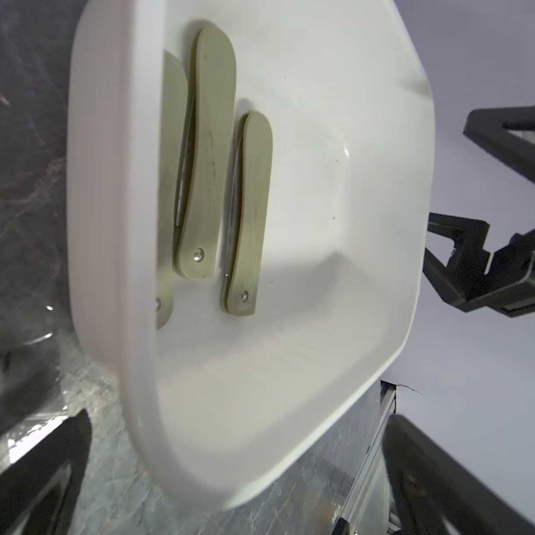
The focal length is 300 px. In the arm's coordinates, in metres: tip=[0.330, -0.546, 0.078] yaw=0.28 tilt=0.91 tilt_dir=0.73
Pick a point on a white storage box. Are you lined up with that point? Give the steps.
White storage box: at (343, 298)
Where the gripper would land if lowered vertically: (139, 382)
Gap right in the picture ≈ 0.155 m
Gap up in the picture ≈ 0.012 m
Picture right, in the arm's axes = (cos(yaw), sin(yaw)) = (cos(0.28), sin(0.28)) = (0.961, 0.276)
Picture up, in the arm's axes = (-sin(yaw), cos(yaw)) = (-0.276, 0.961)
Move = gap right * picture right + gap up * picture up = 0.155 * (0.961, 0.276) + 0.012 * (-0.276, 0.961) = (0.146, 0.054) m
Goal = tip + move = (0.330, -0.546) + (0.146, 0.054) = (0.476, -0.492) m
Distance to move = sqrt(0.146^2 + 0.054^2) = 0.156 m
Lined up (within 0.02 m)? 0.156 >= 0.02, so no
